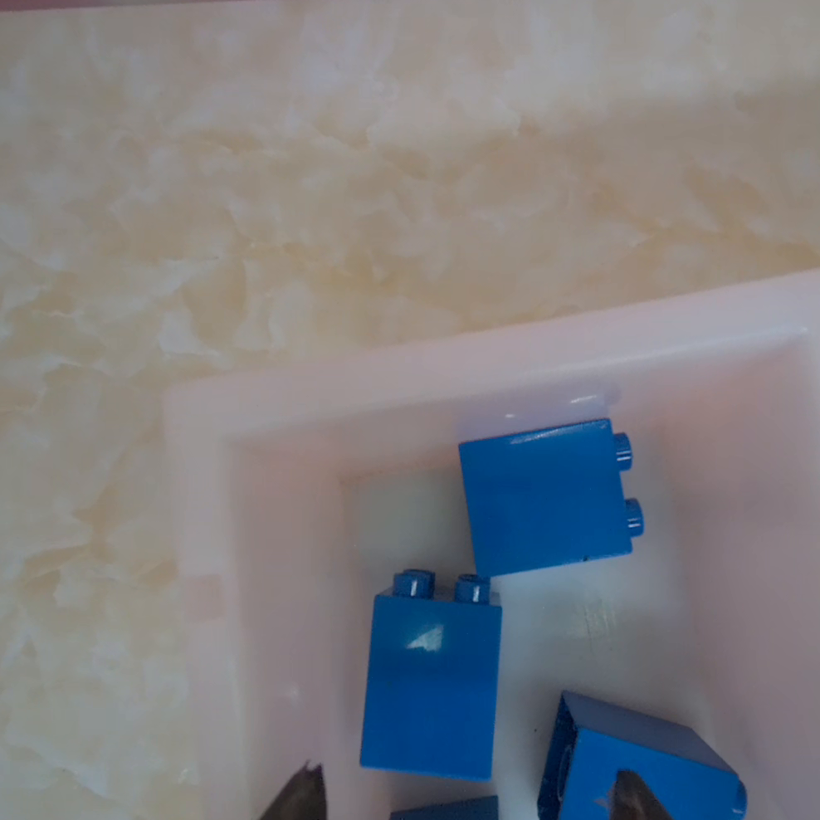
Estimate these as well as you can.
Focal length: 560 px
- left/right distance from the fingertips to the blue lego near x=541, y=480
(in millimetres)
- right by 18 mm
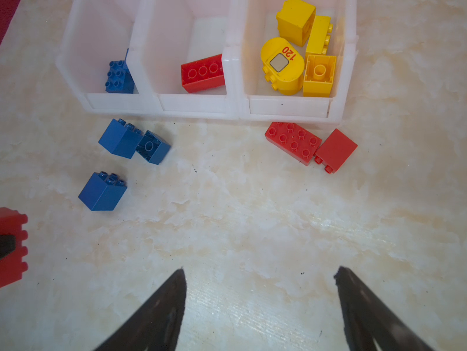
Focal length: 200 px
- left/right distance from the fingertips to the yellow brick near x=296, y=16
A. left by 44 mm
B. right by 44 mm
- B
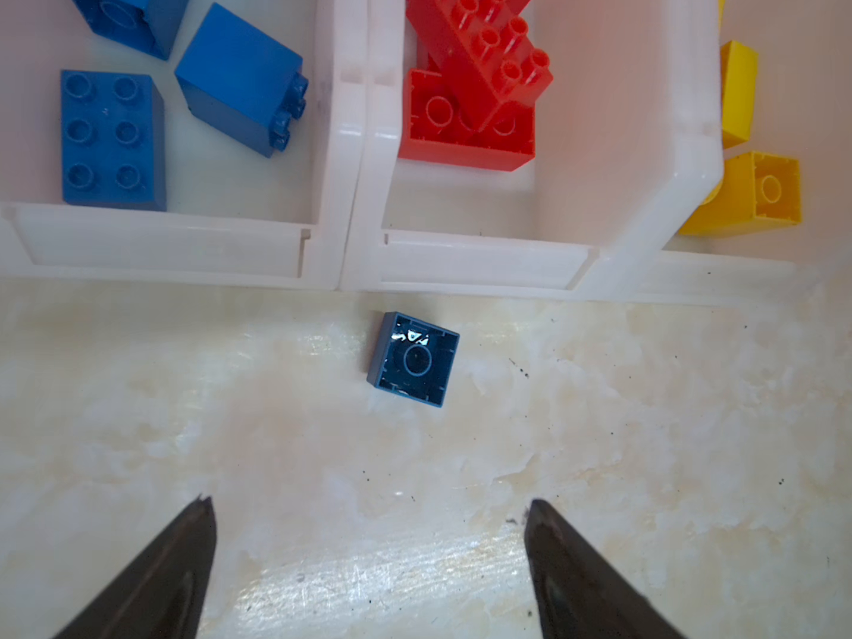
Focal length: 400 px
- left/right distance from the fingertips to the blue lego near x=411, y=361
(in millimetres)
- right by 18 mm
